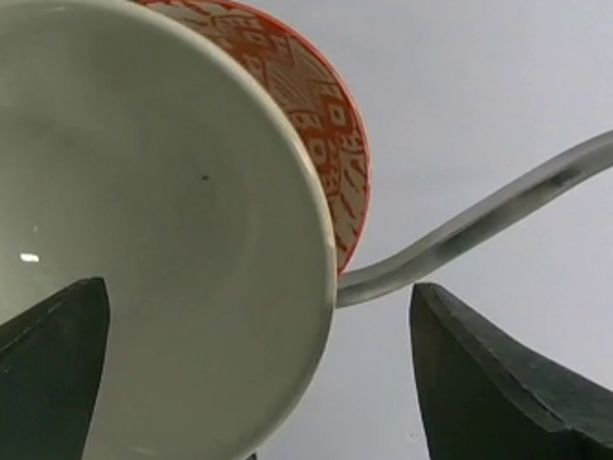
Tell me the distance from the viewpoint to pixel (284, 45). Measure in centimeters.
22.7 centimeters

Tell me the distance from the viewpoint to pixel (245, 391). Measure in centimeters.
16.7 centimeters

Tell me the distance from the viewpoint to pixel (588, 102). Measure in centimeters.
55.5 centimeters

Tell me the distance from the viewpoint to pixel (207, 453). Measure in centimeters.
17.0 centimeters

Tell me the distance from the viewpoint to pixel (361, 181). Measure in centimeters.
23.3 centimeters

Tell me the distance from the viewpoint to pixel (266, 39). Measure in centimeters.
22.6 centimeters

